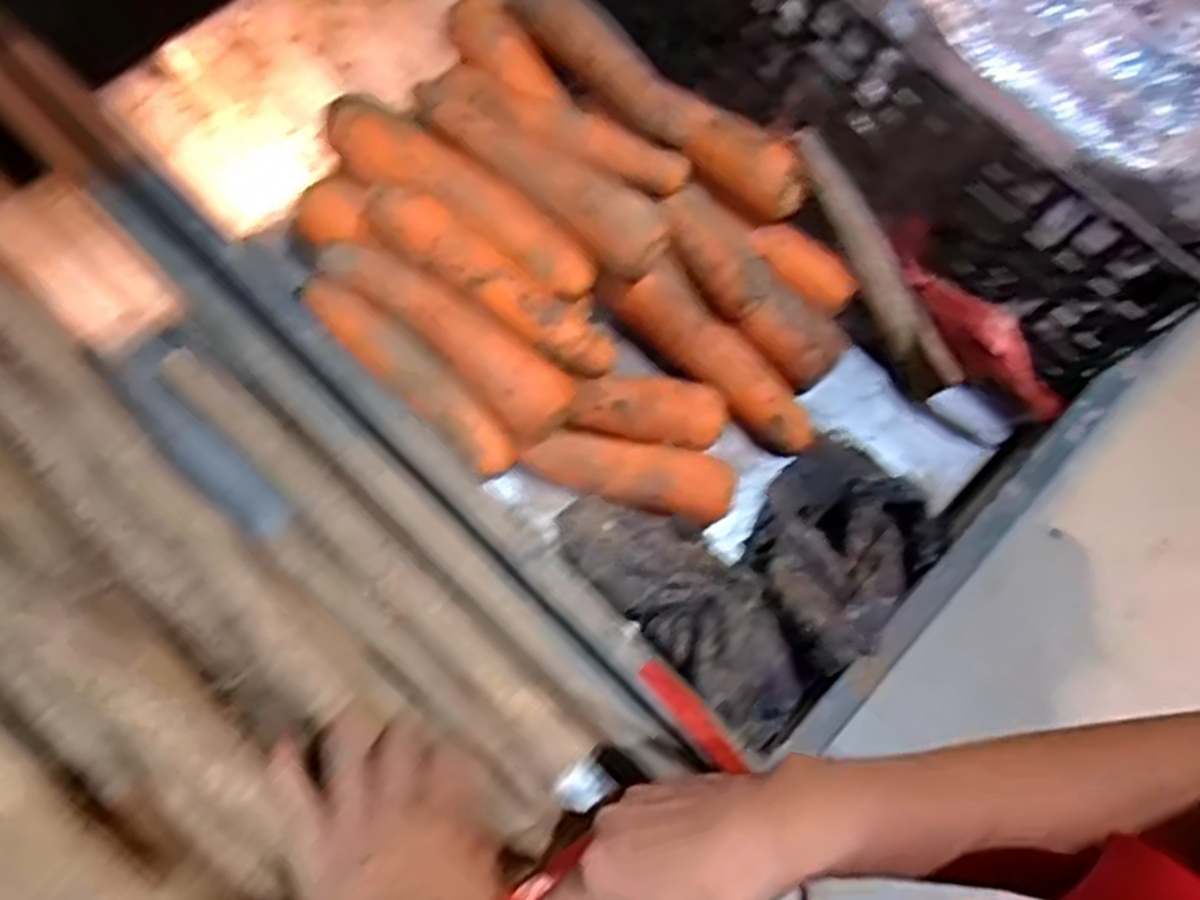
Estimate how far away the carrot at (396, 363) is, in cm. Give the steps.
Edge pixels: (311, 278), (511, 466)
Physical size ≈ 16.5 cm
Apparent size = √((511 − 311)² + (466 − 278)²) = 274 px
Focal length ≈ 990 px
Depth = focal length × physical size ÷ apparent size = 990 × 16.5 ÷ 274 = 59.6 cm
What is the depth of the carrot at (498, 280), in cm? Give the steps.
Edge pixels: (371, 194), (612, 361)
Physical size ≈ 17.8 cm
Apparent size = √((612 − 371)² + (361 − 194)²) = 293 px
Depth = focal length × physical size ÷ apparent size = 990 × 17.8 ÷ 293 = 60.1 cm
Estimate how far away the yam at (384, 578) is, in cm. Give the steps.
Edge pixels: (170, 351), (572, 760)
Physical size ≈ 33.4 cm
Apparent size = √((572 − 170)² + (760 − 351)²) = 573 px
Depth = focal length × physical size ÷ apparent size = 990 × 33.4 ÷ 573 = 57.7 cm
